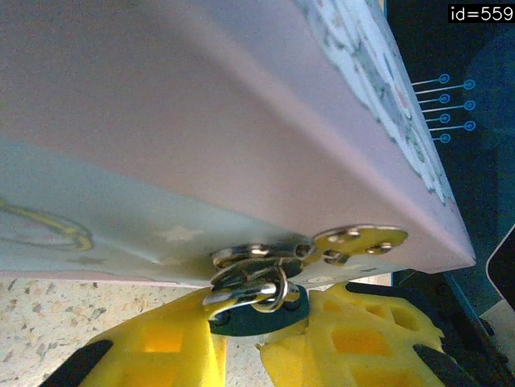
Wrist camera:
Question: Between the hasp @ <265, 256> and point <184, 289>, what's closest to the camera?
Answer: the hasp @ <265, 256>

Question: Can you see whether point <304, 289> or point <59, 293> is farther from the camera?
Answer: point <59, 293>

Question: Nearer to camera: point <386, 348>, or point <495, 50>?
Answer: point <386, 348>

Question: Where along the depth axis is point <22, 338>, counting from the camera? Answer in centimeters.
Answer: roughly 10.1 cm

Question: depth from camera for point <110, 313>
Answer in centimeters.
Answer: roughly 12.6 cm

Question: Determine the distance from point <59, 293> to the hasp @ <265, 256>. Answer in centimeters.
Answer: roughly 8.5 cm

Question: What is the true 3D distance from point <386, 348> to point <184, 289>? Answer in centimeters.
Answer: roughly 11.5 cm

